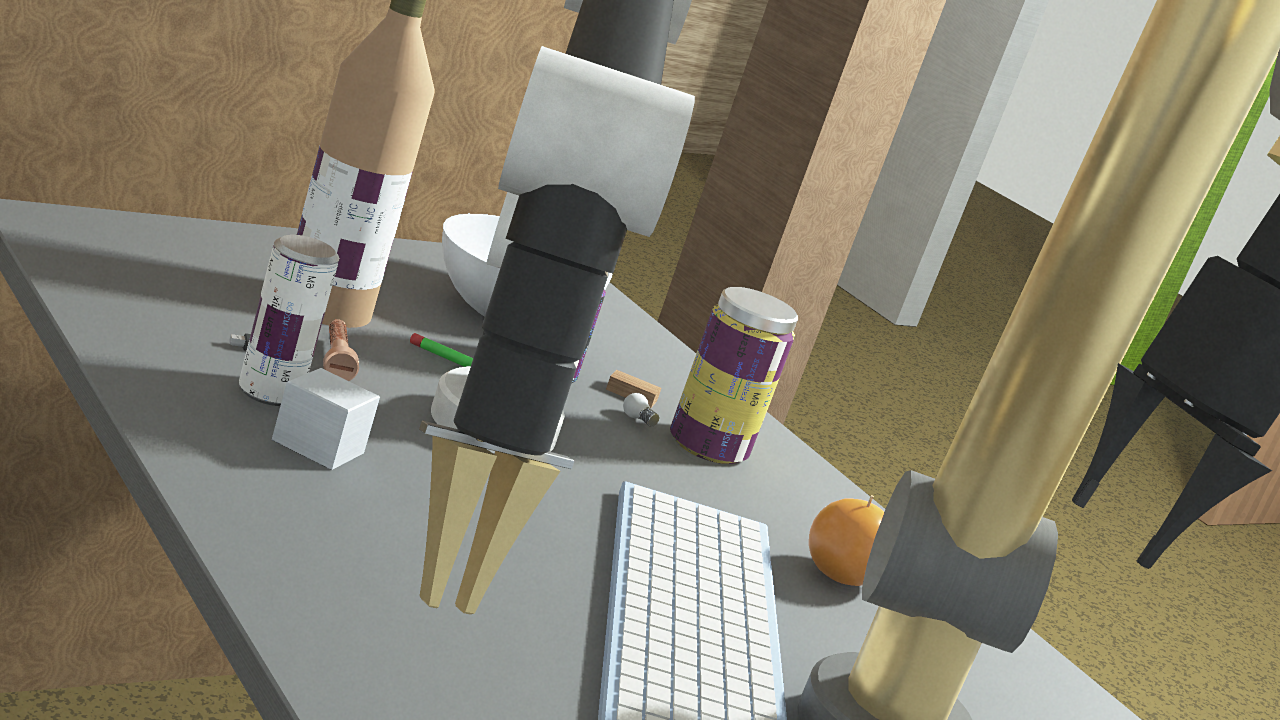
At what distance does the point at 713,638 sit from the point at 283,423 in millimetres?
376

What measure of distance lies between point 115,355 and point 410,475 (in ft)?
0.868

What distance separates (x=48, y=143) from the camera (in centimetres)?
170.8

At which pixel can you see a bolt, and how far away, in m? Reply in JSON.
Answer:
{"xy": [340, 353], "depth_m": 1.409}

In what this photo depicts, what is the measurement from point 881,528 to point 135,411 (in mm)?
573

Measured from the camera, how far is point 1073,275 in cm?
96.7

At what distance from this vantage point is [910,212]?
464.7 cm

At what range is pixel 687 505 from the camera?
4.511 ft

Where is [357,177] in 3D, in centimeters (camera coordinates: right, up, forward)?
(-25.6, 16.5, 147.9)

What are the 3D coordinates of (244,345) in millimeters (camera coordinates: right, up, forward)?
(-343, 13, 1418)

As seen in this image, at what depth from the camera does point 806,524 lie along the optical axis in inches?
57.46

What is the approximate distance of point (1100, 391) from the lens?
3.300 feet

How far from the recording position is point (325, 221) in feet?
4.914

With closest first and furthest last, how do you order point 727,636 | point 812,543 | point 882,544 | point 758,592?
point 882,544
point 727,636
point 758,592
point 812,543

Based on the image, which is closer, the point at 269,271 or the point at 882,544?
the point at 882,544

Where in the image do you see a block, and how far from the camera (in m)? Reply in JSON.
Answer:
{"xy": [325, 418], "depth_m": 1.259}

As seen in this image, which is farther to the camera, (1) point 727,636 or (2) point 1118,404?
(1) point 727,636

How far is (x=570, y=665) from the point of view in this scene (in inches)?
44.03

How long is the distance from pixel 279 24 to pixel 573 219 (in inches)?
38.12
